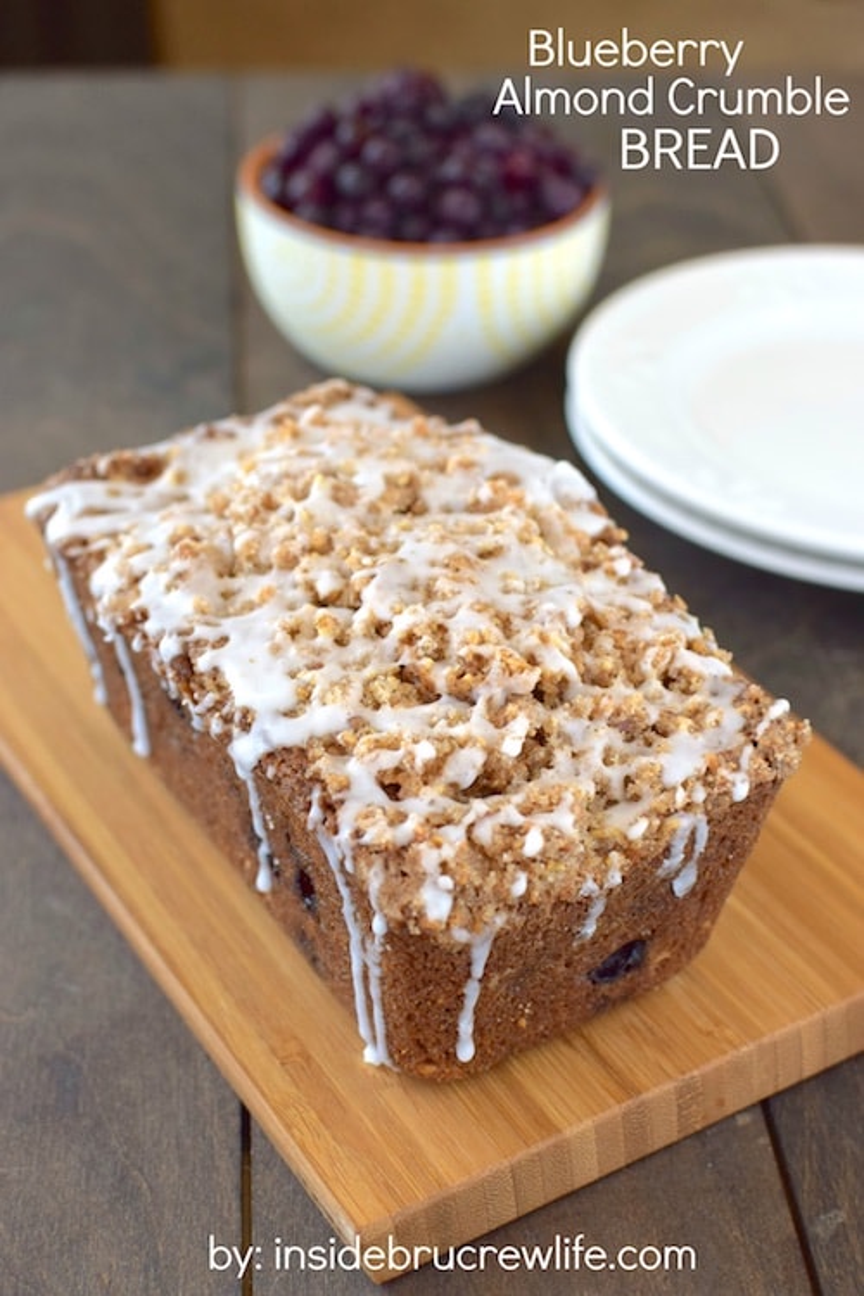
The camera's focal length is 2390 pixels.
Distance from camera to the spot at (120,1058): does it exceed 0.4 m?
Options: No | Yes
Yes
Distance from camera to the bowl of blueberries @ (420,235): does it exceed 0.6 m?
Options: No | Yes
Yes
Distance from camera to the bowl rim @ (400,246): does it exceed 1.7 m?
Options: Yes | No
No
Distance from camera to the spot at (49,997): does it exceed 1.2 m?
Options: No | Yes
No
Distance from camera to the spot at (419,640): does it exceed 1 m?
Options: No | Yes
No
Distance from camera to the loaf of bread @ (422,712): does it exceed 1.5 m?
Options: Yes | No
No
